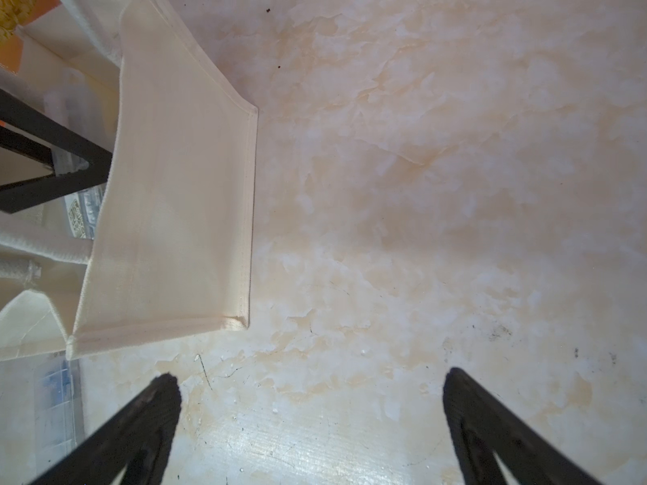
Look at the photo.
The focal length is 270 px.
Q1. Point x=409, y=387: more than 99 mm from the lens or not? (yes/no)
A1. Yes

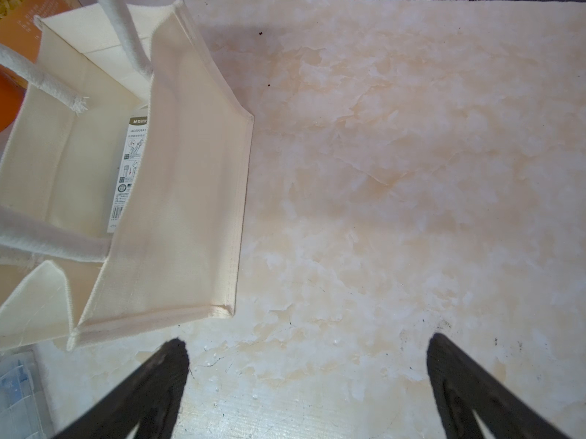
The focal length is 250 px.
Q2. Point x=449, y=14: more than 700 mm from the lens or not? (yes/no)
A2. No

